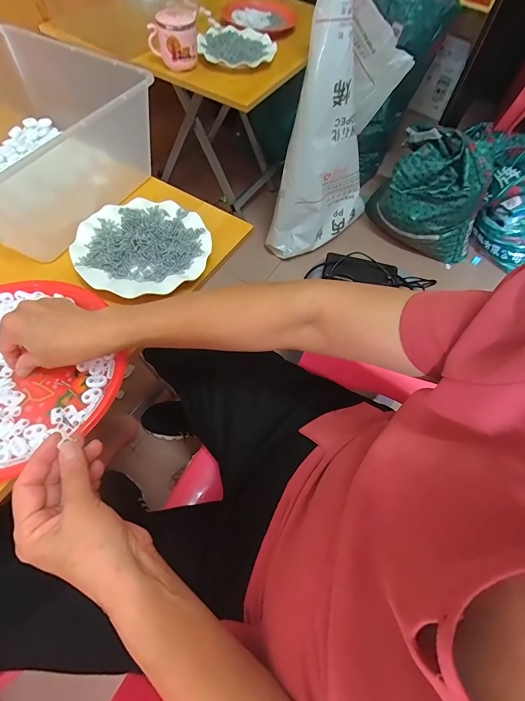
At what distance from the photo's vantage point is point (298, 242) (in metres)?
1.096

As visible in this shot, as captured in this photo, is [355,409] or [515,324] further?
[355,409]

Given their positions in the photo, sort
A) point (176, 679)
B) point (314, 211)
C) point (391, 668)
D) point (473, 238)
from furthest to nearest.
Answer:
point (473, 238), point (314, 211), point (176, 679), point (391, 668)

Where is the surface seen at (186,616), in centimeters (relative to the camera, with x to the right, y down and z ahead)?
(-5.7, 20.0, 26.4)

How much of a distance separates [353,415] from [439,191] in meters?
0.881

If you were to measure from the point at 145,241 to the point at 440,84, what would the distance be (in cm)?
148.7

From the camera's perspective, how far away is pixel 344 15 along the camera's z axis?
69.5 cm

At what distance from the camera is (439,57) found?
1.214 metres

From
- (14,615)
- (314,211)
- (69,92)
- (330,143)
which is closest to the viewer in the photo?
(14,615)

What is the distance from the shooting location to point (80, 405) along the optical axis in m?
0.389

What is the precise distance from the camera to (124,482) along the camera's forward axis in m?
0.772

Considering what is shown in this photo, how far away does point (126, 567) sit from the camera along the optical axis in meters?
0.249

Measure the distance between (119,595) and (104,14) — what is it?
1.231 metres

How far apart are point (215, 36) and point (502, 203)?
884 millimetres

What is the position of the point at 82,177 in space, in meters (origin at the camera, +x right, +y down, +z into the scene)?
(-0.289, -0.277, 0.562)

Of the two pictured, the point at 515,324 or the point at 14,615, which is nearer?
the point at 515,324

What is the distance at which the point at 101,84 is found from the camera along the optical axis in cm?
53.2

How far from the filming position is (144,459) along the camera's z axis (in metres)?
0.838

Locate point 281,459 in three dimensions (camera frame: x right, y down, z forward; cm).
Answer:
(2.6, 15.2, 49.0)

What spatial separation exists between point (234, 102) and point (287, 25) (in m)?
0.364

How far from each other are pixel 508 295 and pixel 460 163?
91.9 cm

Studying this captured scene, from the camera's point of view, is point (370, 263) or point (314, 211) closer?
point (370, 263)

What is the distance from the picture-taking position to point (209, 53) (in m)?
0.741
